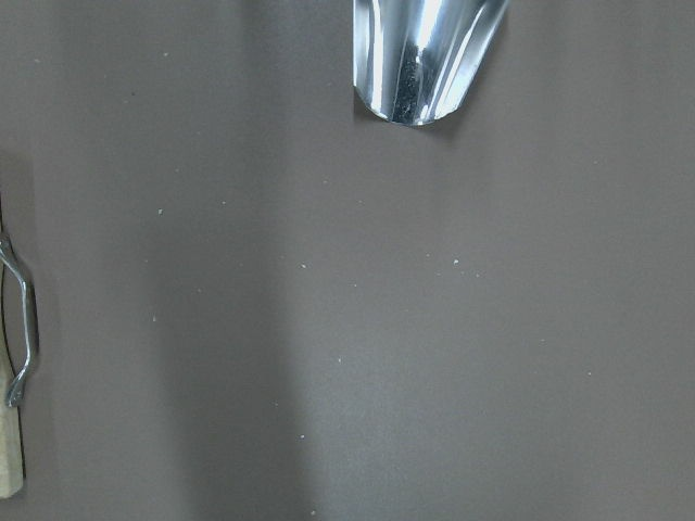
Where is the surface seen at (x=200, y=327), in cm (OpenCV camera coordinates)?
(-10.2, 4.7, 34.7)

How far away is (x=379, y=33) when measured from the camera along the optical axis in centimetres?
30.9

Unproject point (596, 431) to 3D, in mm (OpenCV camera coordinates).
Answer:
(174, 121, 352)

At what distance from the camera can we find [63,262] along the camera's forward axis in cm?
34.3

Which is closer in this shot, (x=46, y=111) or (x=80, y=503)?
(x=46, y=111)

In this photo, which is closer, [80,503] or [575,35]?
[575,35]

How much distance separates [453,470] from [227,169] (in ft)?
0.858

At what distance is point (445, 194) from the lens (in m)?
0.339

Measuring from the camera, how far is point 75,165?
338mm

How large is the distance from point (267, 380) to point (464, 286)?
15.1cm

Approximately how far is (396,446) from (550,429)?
108 mm

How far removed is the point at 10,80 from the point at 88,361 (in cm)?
19.7

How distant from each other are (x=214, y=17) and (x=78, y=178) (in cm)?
14.1

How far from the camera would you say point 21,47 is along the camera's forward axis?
0.332m

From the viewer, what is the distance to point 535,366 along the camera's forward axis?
13.72 inches

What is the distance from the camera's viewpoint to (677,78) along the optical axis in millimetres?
332

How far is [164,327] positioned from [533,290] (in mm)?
255

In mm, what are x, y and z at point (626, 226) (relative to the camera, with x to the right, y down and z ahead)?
(188, -22, 340)

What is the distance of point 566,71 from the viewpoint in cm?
33.2

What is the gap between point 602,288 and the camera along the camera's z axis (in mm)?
344
